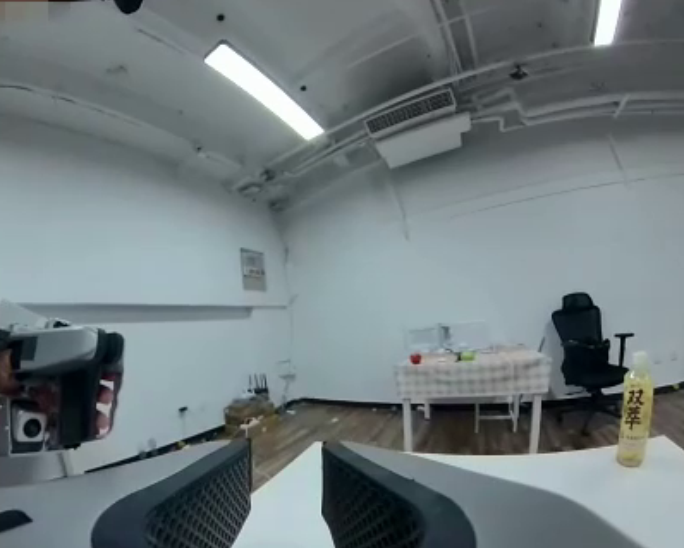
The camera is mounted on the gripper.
Input: Check if the spot at (222, 380) is closer to camera than the spot at (110, 162).
A: No B: Yes
Output: A: No
Input: what is distance of the spot at (506, 198) to the camera
A: 15.1 ft B: 25.9 ft C: 5.2 ft D: 8.9 ft
Output: D: 8.9 ft
Input: is the spot at (52, 365) nearer to camera compared to the spot at (416, 115)
A: Yes B: No
Output: A: Yes
Input: distance from camera to the spot at (143, 241)?
A: 6.4 ft B: 10.7 ft
Output: A: 6.4 ft
Input: How far does the spot at (291, 83) sit from the spot at (110, 162)?
A: 6.1 ft B: 12.2 ft
Output: A: 6.1 ft
Input: Say the depth of the spot at (291, 83).
A: 11.2 ft B: 7.4 ft C: 16.7 ft D: 25.1 ft
Output: B: 7.4 ft
Input: Find the real distance, not the image one, between the spot at (506, 198) and the spot at (416, 115).
A: 4.2 ft B: 7.8 ft
Output: A: 4.2 ft
